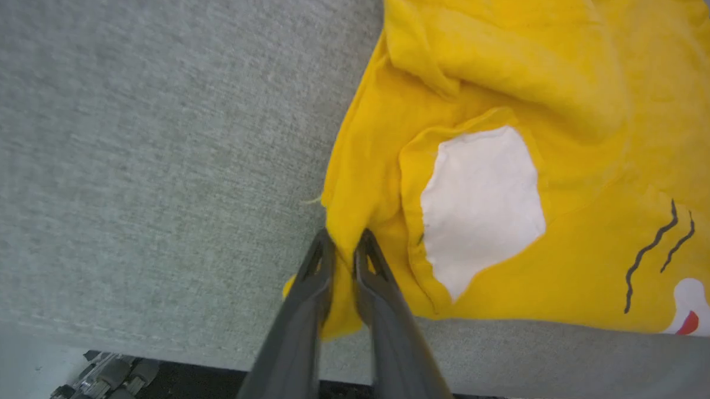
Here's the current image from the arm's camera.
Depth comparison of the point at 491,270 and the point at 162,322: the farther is the point at 491,270.
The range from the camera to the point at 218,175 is 94 millimeters.
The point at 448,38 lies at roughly 92 millimeters from the camera.
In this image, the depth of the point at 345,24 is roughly 99 millimeters.
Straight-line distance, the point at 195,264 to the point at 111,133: 48 millimeters.
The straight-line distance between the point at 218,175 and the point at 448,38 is 86 millimeters.
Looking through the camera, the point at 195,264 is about 101 millimeters away.
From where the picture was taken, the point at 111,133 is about 82 millimeters away.
